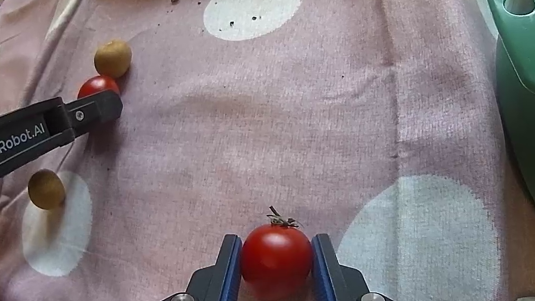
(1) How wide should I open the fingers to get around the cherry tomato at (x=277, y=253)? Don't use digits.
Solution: Twenty-eight millimetres.
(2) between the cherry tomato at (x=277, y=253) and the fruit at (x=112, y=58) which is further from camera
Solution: The fruit.
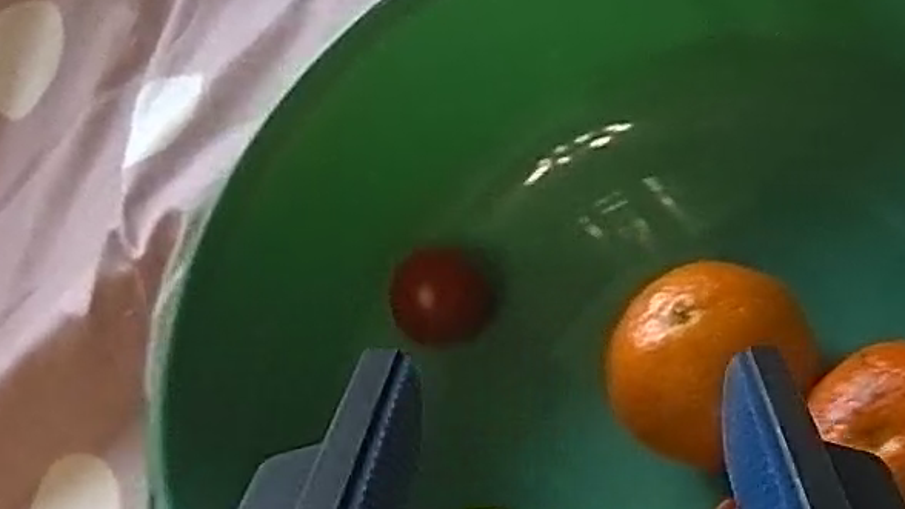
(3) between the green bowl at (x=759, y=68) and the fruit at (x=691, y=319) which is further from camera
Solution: The green bowl.
